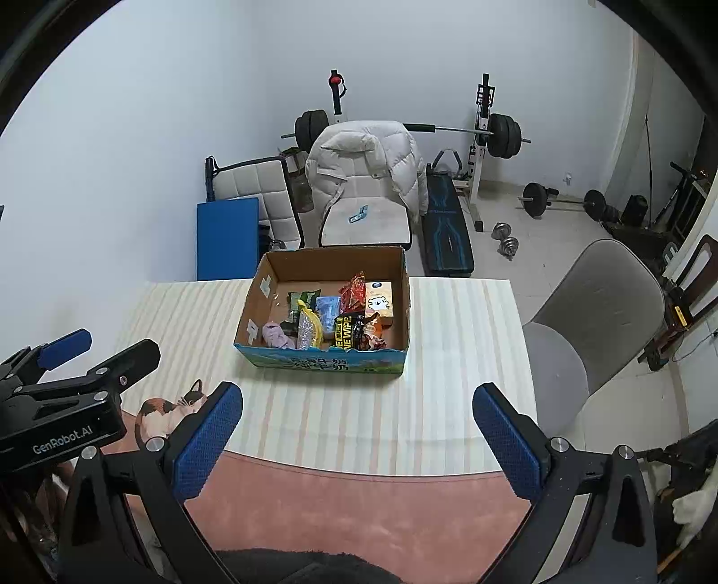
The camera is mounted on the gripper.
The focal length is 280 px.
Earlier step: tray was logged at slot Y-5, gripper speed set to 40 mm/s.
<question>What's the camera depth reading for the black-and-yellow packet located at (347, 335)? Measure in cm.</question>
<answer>54.4 cm.</answer>
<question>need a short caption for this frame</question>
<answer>Snacks on a table, home gym behind</answer>
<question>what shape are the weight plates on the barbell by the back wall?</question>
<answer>They're round discs.</answer>
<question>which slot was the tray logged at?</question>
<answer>slot Y-5</answer>
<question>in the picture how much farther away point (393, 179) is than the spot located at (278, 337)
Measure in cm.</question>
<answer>71.2 cm.</answer>
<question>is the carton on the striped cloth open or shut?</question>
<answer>open</answer>
